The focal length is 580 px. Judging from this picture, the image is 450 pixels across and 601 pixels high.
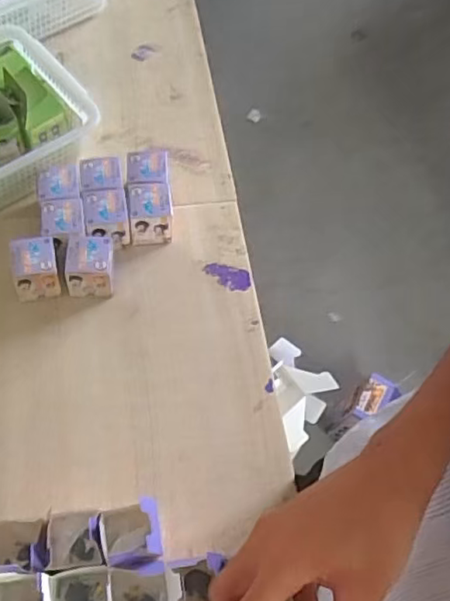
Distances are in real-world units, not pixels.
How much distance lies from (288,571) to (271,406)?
436 mm

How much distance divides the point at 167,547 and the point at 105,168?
20.83 inches

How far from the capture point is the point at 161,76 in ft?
3.48

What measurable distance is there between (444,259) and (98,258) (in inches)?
54.72

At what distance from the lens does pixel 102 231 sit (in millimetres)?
801

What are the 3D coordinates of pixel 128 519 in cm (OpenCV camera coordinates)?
(-10.6, 24.1, 61.1)

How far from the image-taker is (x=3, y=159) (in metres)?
0.83

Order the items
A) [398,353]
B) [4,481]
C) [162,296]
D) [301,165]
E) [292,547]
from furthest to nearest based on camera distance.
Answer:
[301,165] → [398,353] → [162,296] → [4,481] → [292,547]

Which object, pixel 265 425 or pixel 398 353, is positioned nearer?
pixel 265 425

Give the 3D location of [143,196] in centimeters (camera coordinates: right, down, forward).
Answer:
(-11.7, -14.2, 82.7)

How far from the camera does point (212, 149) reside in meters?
0.98

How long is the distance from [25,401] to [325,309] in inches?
45.87

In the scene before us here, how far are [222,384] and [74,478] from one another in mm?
224

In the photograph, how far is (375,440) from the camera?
1.154 ft

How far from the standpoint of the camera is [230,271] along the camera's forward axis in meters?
0.85

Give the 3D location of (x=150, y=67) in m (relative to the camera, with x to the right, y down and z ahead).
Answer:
(-0.135, -0.405, 1.073)

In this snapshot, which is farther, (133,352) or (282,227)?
(282,227)

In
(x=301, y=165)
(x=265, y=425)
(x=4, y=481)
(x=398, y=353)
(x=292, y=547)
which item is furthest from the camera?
(x=301, y=165)

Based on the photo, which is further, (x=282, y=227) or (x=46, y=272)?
(x=282, y=227)

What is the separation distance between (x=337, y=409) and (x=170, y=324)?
0.87m

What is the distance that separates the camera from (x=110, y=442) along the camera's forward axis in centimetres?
69.9

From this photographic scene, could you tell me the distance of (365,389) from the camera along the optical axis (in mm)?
1424

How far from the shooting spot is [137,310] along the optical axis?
0.79 meters
